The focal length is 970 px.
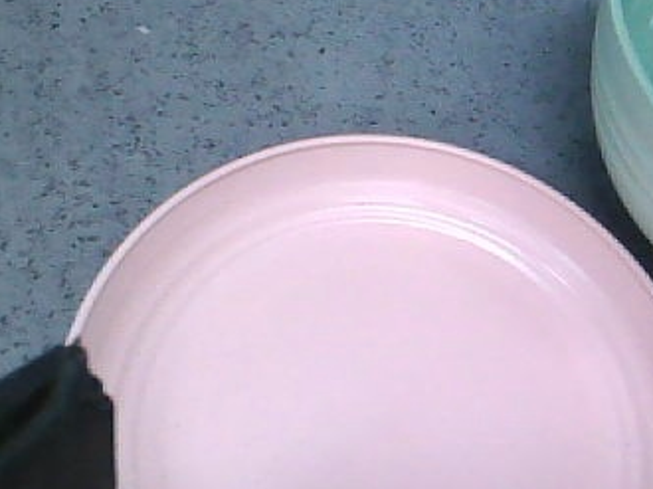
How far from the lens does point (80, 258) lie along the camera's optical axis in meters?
0.34

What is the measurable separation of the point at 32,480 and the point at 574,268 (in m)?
0.27

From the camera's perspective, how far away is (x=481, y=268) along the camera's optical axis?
338 millimetres

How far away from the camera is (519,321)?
1.079 feet

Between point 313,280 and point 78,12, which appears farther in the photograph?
point 78,12

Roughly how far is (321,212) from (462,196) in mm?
50

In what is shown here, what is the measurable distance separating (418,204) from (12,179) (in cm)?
13.9

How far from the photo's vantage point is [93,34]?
1.281 feet

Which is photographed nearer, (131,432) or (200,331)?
(131,432)

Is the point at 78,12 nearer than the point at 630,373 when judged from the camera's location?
No

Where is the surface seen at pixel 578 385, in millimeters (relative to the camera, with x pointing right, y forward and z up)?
(84, 318, -47)

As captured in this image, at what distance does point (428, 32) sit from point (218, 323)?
17.0 centimetres

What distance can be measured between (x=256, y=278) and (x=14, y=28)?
0.15 metres

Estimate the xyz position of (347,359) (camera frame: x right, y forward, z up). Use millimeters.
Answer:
(7, 317, -37)

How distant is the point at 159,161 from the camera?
36.0cm

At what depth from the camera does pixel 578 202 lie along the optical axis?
14.56 inches

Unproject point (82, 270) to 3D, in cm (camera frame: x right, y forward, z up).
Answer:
(-7.9, 33.3, -0.8)

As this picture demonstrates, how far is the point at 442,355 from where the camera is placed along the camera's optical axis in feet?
1.05

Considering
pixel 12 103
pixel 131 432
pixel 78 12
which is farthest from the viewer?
pixel 78 12

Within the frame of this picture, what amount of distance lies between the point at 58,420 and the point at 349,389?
0.22m

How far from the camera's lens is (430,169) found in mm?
343

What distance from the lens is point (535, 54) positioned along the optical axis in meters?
0.41

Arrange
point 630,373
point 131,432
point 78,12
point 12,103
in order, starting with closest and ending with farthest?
point 131,432 < point 630,373 < point 12,103 < point 78,12
